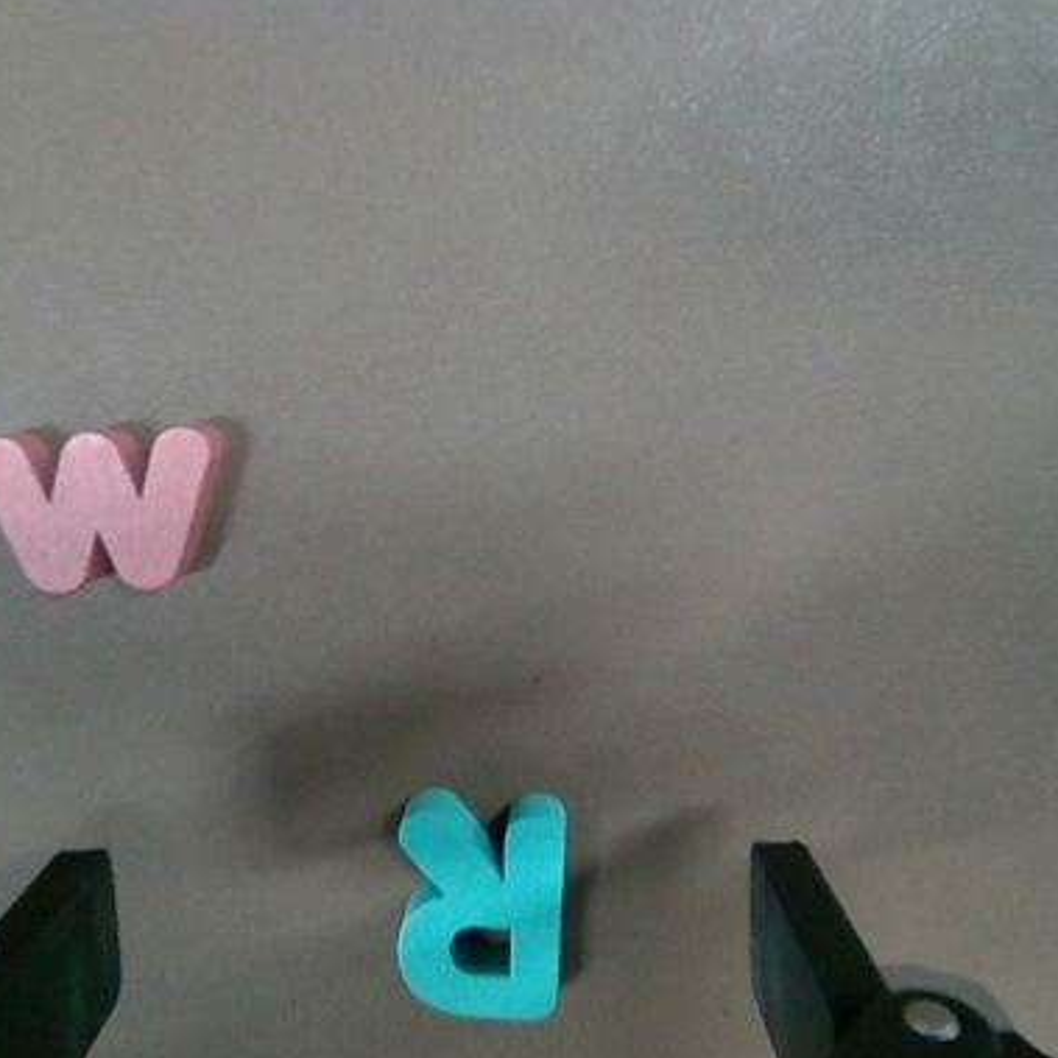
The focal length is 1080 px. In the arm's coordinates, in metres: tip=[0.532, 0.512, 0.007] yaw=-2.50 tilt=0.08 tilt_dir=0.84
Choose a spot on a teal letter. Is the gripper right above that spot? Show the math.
Teal letter: at (478, 950)
Going straight down, the gripper lands at: (435, 858)
Gap right in the image ≈ 0.006 m
Gap up in the image ≈ -0.017 m
Image right, in the arm's axes = (cos(yaw), sin(yaw)) = (cos(-2.50), sin(-2.50)) = (-0.801, -0.598)
Image up, in the arm's axes = (-sin(yaw), cos(yaw)) = (0.598, -0.801)
Move = gap right × image right + gap up × image up = 0.006 × (-0.801, -0.598) + (-0.017) × (0.598, -0.801) = (-0.015, 0.010) m
Target = tip + move = (0.532, 0.512) + (-0.015, 0.010) = (0.517, 0.522) m
Distance to move = √((-0.015)² + 0.010²) = 0.018 m
Lined up (within 0.02 m)? 0.018 < 0.02, so yes
